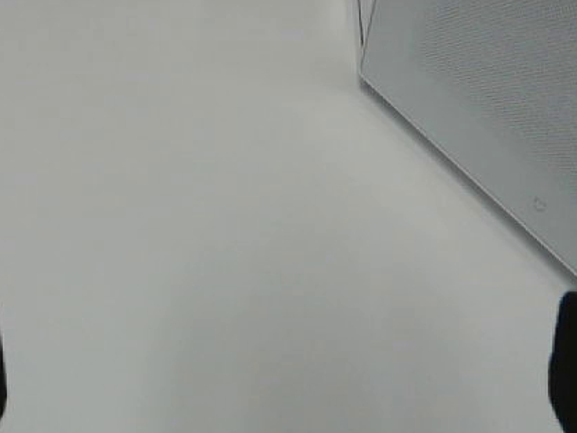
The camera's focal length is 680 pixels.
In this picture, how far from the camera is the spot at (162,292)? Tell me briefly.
Estimated at 40.3 centimetres.
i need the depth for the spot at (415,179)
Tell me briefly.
Around 47.8 centimetres.
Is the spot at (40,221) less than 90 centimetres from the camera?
Yes.
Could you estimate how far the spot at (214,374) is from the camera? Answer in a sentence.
It's roughly 37.4 centimetres from the lens.
